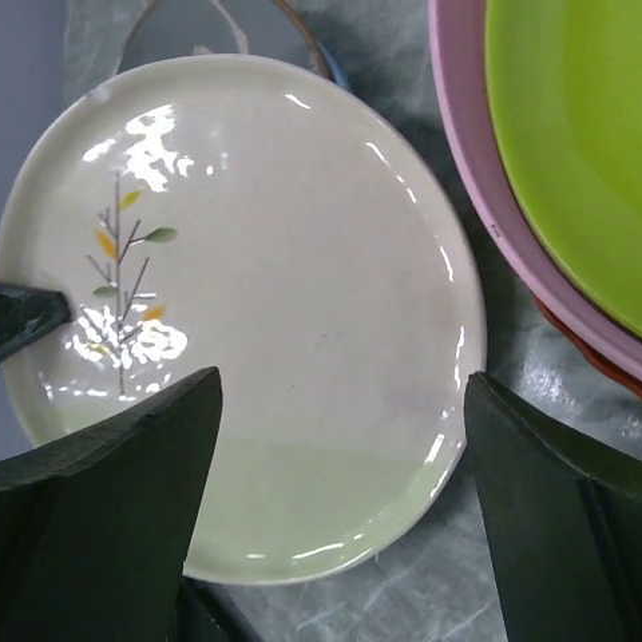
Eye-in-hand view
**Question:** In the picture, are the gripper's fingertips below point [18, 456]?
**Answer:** no

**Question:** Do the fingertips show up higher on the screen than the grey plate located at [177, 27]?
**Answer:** no

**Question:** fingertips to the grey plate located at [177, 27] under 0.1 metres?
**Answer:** no

